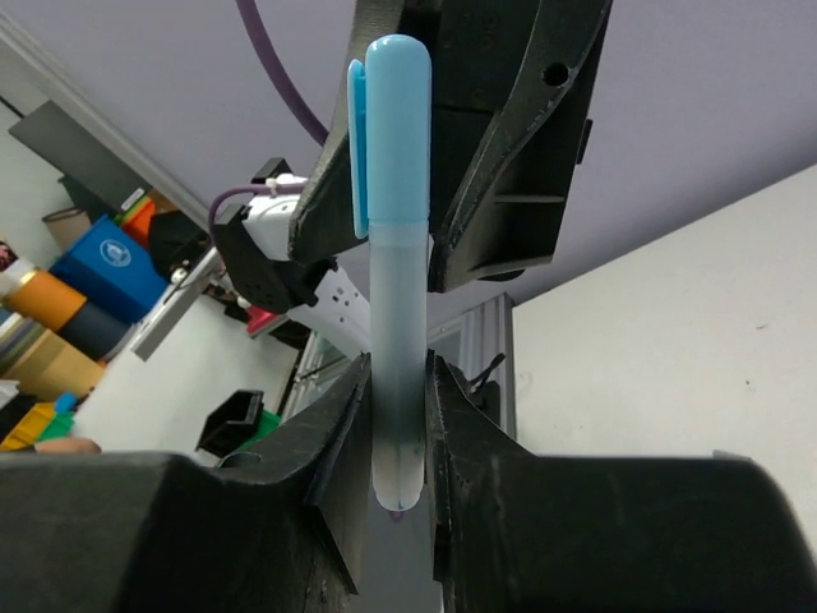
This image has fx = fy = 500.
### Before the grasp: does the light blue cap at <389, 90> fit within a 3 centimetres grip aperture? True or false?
true

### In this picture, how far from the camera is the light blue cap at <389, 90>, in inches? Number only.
4.4

